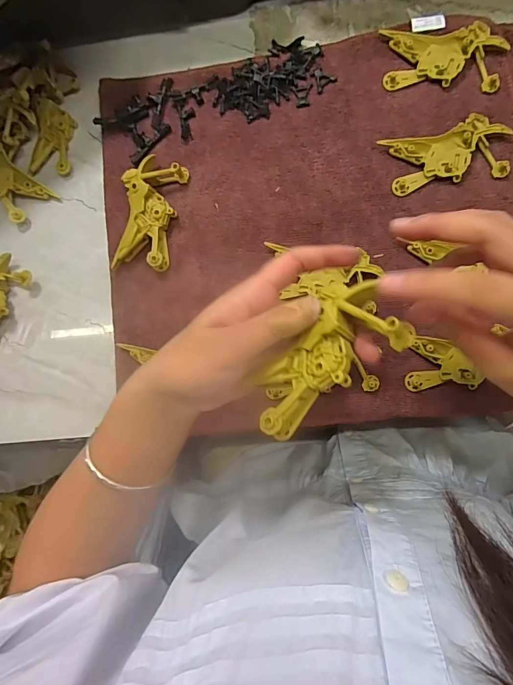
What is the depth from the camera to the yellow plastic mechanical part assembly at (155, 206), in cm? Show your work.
Opposite edges: (174, 162), (160, 272)
Actual size parallel to the image plane ≈ 10.0 cm
Size in the image = √((174 - 160)² + (272 - 162)²) = 111 px
Focal length ≈ 380 px
Depth = focal length · actual size / size in the image = 380 · 10.0 / 111 = 34.2 cm
